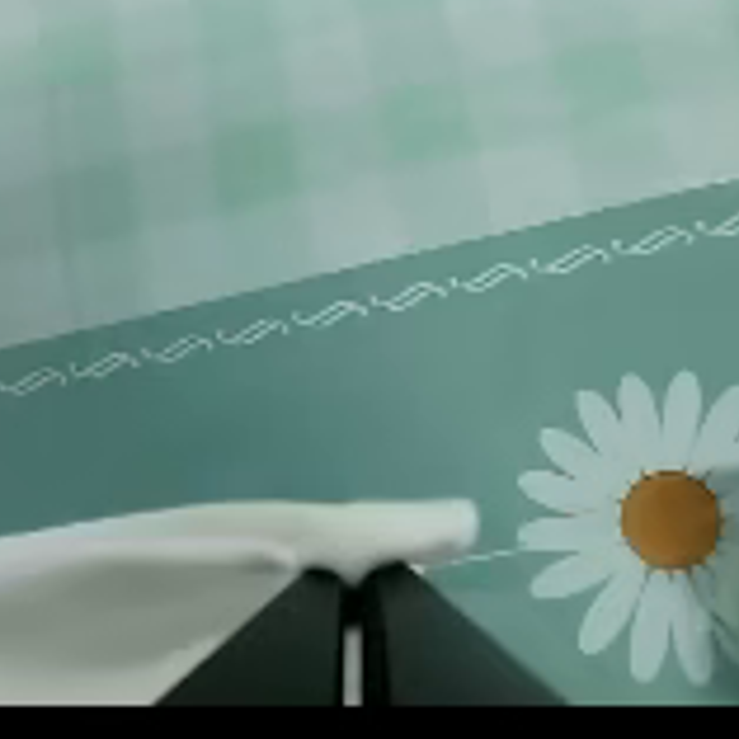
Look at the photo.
- Need to know the nearer one: the surface at column 383, row 604 or the surface at column 416, row 477. Reply in plain English.
- The nearer one is the surface at column 383, row 604.
- How far off is the surface at column 383, row 604 from the surface at column 256, row 327? I need it in millimeters. Reply in plain English.
- Roughly 325 mm in a straight line.
- the depth at the surface at column 571, row 364? I need it in millimeters. Reply in plain English.
- Close to 458 mm.
- Estimate how far from the lens the surface at column 256, row 327 is. I need it in millimeters. Reply in plain English.
- I'd estimate 481 mm.
- I want to know how far the surface at column 487, row 383 is from the surface at column 416, row 477. I need it in millimeters. Reply in plain English.
- About 50 mm, straight-line.
